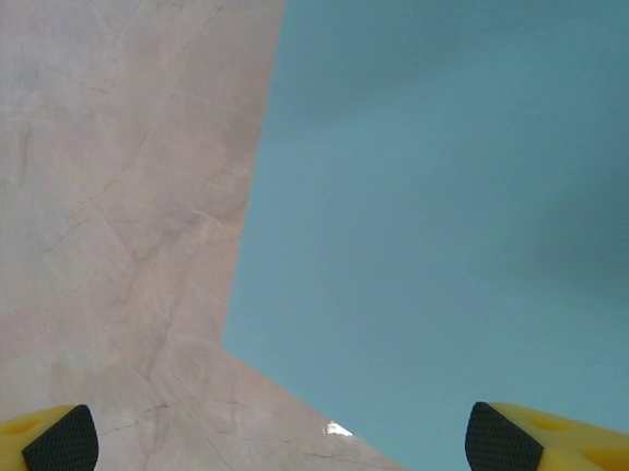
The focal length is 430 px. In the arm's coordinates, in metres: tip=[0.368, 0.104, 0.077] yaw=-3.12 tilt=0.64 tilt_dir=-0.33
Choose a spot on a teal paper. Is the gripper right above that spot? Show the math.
Teal paper: pixel (433, 267)
Spot straight below the gripper: (390, 327)
Gap right in the picture ~ 0.012 m
Gap up in the picture ~ 0.023 m
Picture right, in the arm's axes = (cos(yaw), sin(yaw)) = (cos(-3.12), sin(-3.12)) = (-1.000, -0.022)
Picture up, in the arm's axes = (-sin(yaw), cos(yaw)) = (0.022, -1.000)
Move = gap right * picture right + gap up * picture up = 0.012 * (-1.000, -0.022) + 0.023 * (0.022, -1.000) = (-0.011, -0.023) m
Target = tip + move = (0.368, 0.104) + (-0.011, -0.023) = (0.357, 0.081) m
Distance to move = sqrt((-0.011)**2 + (-0.023)**2) = 0.025 m
Lined up (within 0.02 m)? 0.025 >= 0.02, so no
